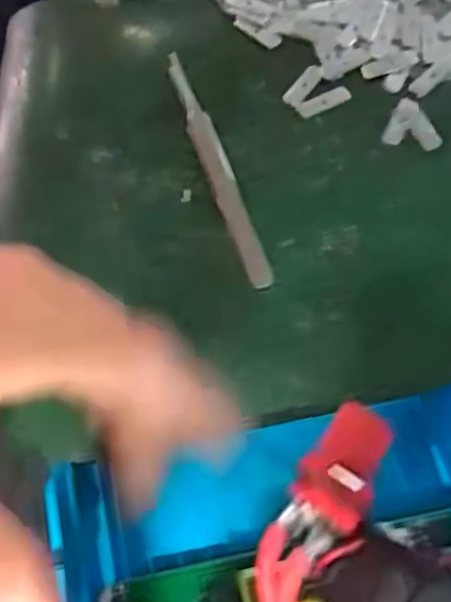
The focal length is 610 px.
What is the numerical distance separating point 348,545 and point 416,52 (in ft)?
0.765

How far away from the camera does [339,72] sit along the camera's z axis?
29.3 cm

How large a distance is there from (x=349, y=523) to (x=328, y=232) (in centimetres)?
14.6

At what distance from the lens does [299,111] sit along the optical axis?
0.939 ft

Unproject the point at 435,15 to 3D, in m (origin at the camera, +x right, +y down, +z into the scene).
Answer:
(0.104, -0.142, 0.300)

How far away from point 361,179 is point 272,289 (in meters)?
0.067

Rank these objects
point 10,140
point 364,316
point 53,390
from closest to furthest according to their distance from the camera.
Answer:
point 53,390, point 364,316, point 10,140

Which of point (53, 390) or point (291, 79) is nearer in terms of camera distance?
point (53, 390)

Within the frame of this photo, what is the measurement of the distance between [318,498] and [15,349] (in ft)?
0.275

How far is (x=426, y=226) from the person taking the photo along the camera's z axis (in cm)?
27.7

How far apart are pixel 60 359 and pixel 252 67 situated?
193 millimetres

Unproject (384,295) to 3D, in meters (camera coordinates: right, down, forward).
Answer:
(0.067, -0.003, 0.267)

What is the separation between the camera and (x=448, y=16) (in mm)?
300

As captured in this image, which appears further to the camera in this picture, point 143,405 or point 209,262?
point 209,262

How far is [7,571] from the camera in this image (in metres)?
0.169

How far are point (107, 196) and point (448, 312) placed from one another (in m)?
0.156

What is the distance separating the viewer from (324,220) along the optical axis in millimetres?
275

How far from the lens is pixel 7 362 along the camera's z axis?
0.158 m

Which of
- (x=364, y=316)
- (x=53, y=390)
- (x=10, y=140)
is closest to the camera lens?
(x=53, y=390)

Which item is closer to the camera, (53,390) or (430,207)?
(53,390)

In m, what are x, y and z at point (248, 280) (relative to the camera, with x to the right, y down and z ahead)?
(0.010, -0.010, 0.269)

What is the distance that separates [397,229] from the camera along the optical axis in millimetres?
276

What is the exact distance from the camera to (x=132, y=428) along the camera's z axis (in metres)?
0.187
